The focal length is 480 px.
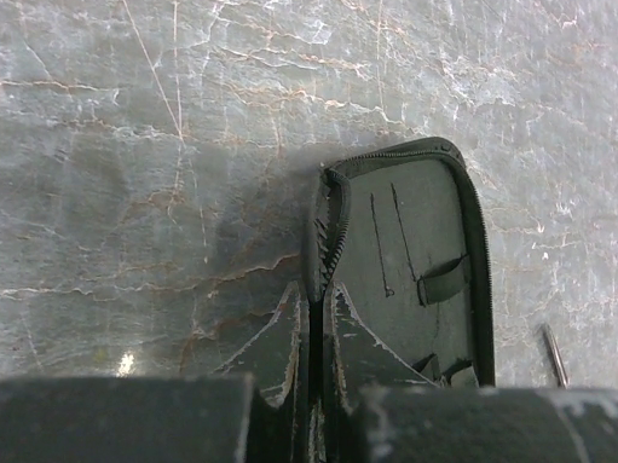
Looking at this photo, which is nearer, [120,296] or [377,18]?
[120,296]

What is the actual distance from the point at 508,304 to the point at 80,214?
30.3cm

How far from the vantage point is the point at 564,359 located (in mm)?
415

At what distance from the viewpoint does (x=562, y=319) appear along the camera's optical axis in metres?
0.415

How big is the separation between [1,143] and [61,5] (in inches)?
2.10

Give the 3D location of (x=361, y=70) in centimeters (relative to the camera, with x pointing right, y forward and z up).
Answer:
(2.9, 26.1, 8.9)

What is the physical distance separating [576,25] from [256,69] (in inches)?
15.59

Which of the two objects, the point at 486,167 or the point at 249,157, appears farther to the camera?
the point at 486,167

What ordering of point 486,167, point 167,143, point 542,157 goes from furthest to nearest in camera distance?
point 542,157
point 486,167
point 167,143

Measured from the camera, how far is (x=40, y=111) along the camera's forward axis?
0.531 feet

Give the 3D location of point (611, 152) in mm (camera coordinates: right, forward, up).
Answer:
(334, 509, 87)

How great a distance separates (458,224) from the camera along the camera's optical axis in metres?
0.276

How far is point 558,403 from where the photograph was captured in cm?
3.2

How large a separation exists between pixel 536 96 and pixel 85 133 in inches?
14.28

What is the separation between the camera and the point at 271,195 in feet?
0.723

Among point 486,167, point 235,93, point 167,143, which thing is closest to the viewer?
point 167,143

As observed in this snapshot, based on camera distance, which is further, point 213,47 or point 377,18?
point 377,18

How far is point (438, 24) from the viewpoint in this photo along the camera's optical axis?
309 millimetres

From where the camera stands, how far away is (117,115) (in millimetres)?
178

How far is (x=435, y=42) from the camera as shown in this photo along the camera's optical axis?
0.306m

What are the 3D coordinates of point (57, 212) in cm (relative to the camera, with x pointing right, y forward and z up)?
(-8.6, 16.4, 0.7)

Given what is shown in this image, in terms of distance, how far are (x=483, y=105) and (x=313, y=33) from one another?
0.525 ft
